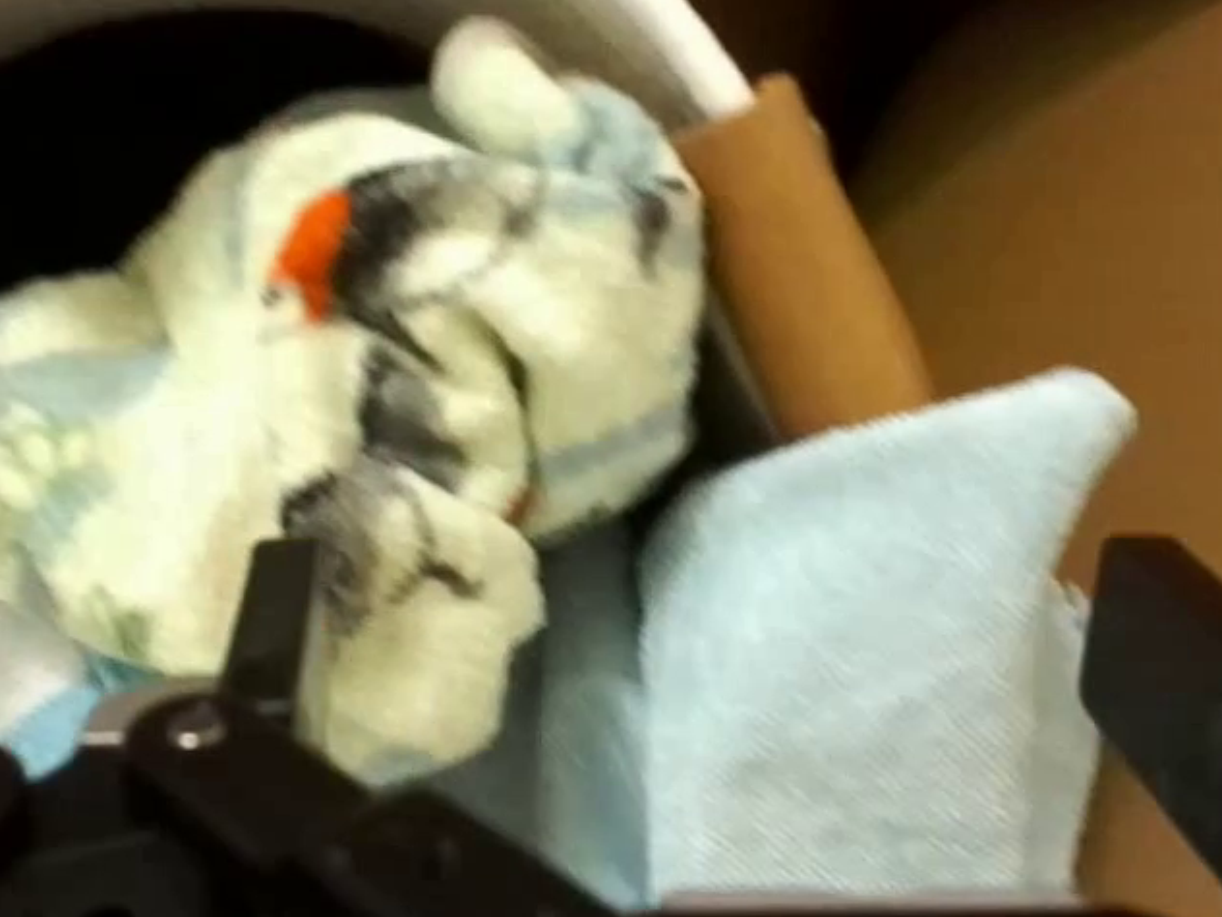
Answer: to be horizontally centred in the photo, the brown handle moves left.
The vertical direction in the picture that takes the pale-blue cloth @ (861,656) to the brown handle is up.
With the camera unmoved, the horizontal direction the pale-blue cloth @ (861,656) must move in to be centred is left.
